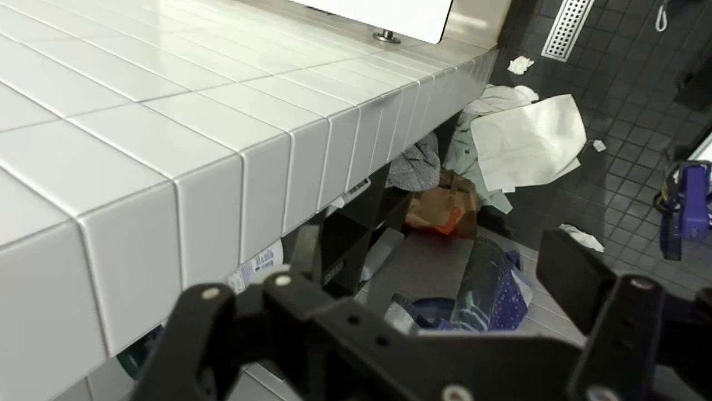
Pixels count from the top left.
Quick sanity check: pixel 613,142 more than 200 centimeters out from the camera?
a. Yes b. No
b.
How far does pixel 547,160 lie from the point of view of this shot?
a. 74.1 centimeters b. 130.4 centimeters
b.
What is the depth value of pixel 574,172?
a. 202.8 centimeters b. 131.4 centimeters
b.
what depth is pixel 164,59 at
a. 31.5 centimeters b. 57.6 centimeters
b.
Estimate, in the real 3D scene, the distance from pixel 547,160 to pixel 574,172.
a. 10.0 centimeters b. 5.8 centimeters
a.
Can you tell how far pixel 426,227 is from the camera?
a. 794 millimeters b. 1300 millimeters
b.
